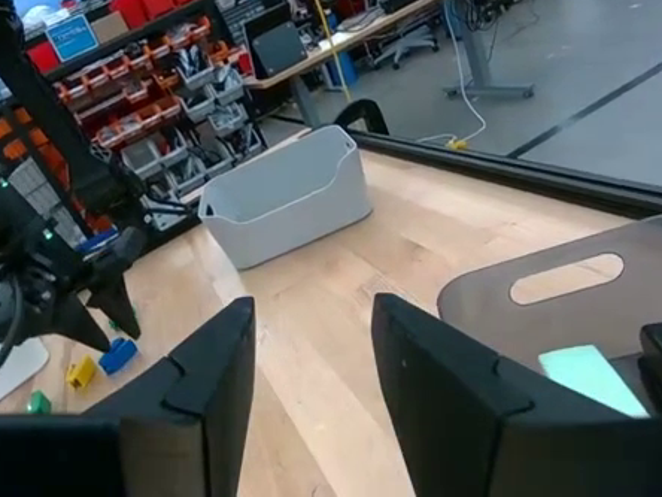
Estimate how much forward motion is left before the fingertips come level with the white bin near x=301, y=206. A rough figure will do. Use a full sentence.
Along the gripper's pointing direction, the white bin near x=301, y=206 lies ahead of the fingertips by 41 cm.
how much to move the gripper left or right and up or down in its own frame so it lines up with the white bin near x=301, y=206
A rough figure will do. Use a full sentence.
Move the gripper 3 cm to the right and 11 cm down.
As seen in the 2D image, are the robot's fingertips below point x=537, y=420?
No.
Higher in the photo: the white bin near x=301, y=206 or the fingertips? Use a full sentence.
In the photo, the white bin near x=301, y=206 appears higher than the fingertips.
